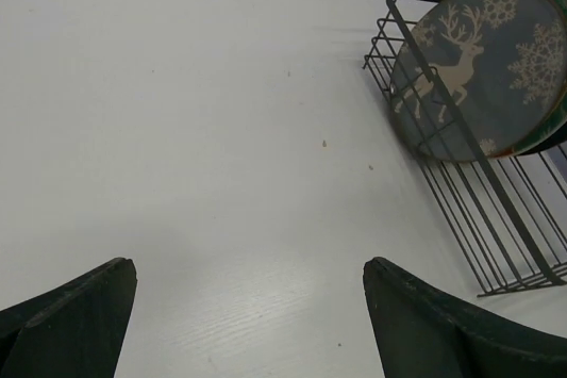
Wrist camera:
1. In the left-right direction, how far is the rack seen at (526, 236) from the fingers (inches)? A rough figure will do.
right by 10 inches
